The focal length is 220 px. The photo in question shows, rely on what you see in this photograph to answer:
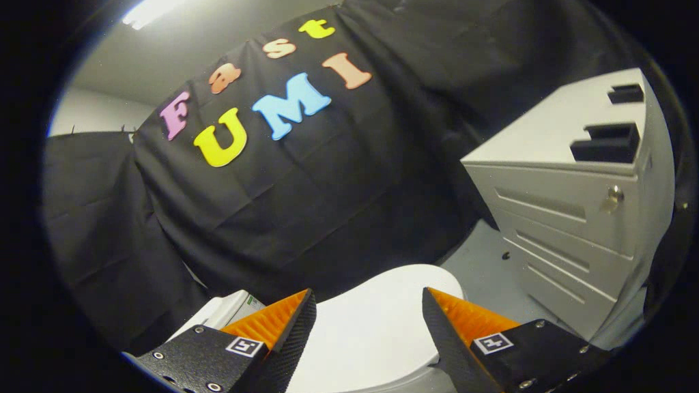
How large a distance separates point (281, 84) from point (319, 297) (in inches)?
53.35

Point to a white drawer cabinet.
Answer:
[577, 217]

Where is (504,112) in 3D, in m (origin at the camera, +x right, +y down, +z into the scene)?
(0.690, -0.442, 0.770)

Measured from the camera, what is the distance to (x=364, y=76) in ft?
3.587

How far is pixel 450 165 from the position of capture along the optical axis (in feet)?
3.688

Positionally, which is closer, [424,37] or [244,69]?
[424,37]

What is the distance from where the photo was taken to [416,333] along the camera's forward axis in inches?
11.45

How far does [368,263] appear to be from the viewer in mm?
1149

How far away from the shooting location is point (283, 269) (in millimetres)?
1082

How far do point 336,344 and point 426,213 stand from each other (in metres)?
0.953

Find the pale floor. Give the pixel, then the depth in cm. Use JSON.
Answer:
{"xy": [489, 265], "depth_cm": 86.1}

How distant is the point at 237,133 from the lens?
3.391 feet

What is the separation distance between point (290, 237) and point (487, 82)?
4.143 feet

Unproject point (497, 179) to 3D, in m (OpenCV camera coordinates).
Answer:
(0.276, -0.039, 0.354)

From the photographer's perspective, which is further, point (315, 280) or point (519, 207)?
point (315, 280)

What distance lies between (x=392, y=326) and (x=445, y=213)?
38.76 inches

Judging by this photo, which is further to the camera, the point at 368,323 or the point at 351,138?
the point at 351,138

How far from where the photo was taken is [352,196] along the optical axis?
1115mm

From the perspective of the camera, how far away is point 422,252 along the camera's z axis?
3.897ft
